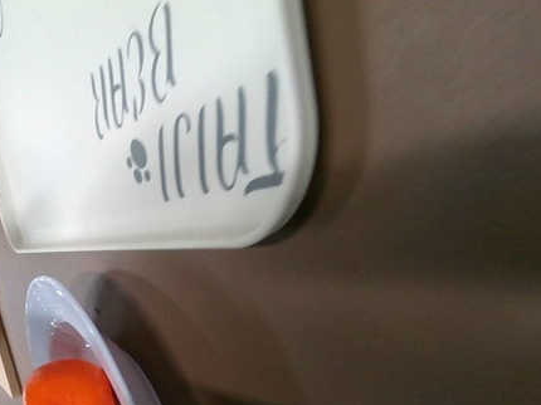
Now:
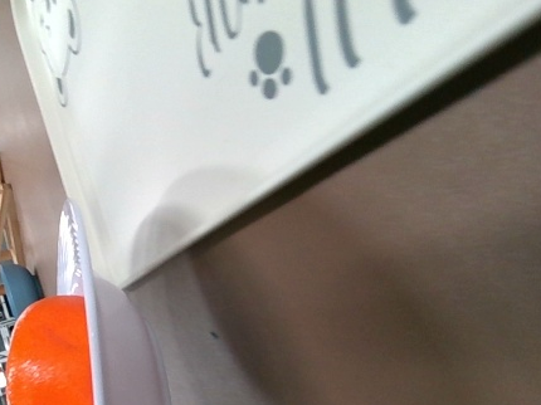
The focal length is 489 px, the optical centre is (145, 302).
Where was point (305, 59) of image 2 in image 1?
[158, 173]
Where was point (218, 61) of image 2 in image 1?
[108, 133]
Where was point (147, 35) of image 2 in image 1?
[60, 74]
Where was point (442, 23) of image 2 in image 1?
[217, 206]
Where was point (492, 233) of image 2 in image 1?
[235, 318]
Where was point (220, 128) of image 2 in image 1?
[107, 179]
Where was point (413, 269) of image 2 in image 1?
[203, 320]
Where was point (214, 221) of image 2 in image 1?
[99, 239]
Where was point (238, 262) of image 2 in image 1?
[115, 269]
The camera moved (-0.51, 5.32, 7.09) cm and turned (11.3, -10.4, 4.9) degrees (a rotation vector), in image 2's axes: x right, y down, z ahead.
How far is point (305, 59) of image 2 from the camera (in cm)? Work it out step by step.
Same point in image 1: (158, 173)
Lens distortion: small
Without the rotation = (158, 173) rotated by (-11.3, 10.4, -4.9) degrees = (240, 267)
Disparity in y = 267 - 59 = 208 px
Pixels from centre = 267 - 302 = -35 px
Depth = (focal length * move down - pixels from centre * move ahead) / disparity = (489 * 5.32 - (-35) * 7.09) / 208 = (2601.48 - (-248.15)) / 208 = 2849.63 / 208 = 13.7 cm
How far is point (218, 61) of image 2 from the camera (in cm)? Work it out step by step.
Same point in image 1: (108, 133)
Lens distortion: small
Without the rotation = (108, 133) rotated by (-11.3, 10.4, -4.9) degrees = (187, 235)
Disparity in y = 235 - 61 = 174 px
Pixels from centre = 235 - 302 = -67 px
Depth = (focal length * move down - pixels from centre * move ahead) / disparity = (489 * 5.32 - (-67) * 7.09) / 174 = (2601.48 - (-475.03)) / 174 = 3076.51 / 174 = 17.7 cm
